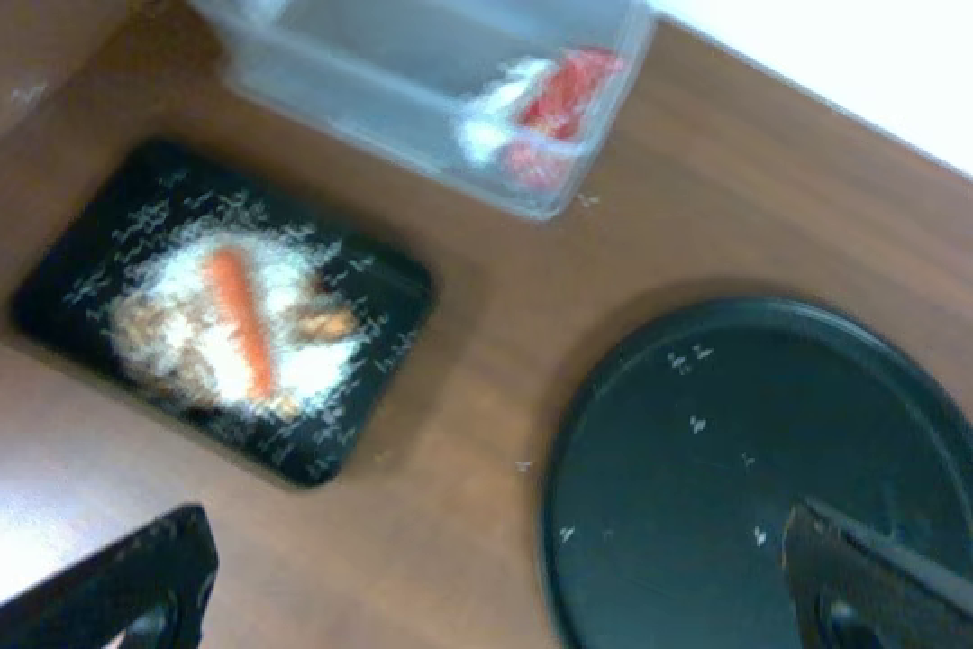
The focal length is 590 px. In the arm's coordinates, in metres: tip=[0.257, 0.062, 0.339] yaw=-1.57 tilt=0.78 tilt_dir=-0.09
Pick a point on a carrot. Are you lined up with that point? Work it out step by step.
Carrot: pixel (226, 264)
Spot straight below the gripper: (459, 523)
Gap right in the image ~ -0.180 m
Gap up in the image ~ 0.182 m
Image right, in the arm's axes = (cos(yaw), sin(yaw)) = (cos(-1.57), sin(-1.57)) = (0.001, -1.000)
Image up, in the arm's axes = (-sin(yaw), cos(yaw)) = (1.000, 0.001)
Move = gap right * image right + gap up * image up = -0.180 * (0.001, -1.000) + 0.182 * (1.000, 0.001) = (0.182, 0.180) m
Goal = tip + move = (0.257, 0.062) + (0.182, 0.180) = (0.439, 0.242) m
Distance to move = sqrt(0.182**2 + 0.180**2) = 0.256 m
Lined up (within 0.02 m)? 0.256 >= 0.02, so no
